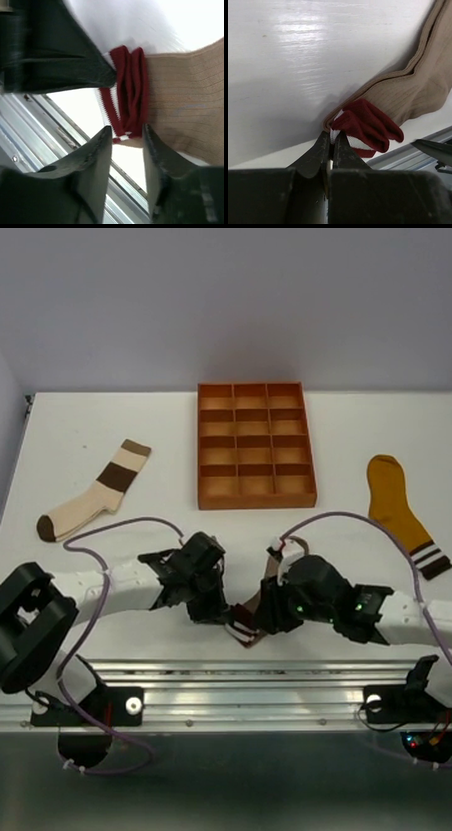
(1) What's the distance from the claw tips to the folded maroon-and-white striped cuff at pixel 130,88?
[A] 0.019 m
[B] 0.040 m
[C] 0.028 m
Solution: [B]
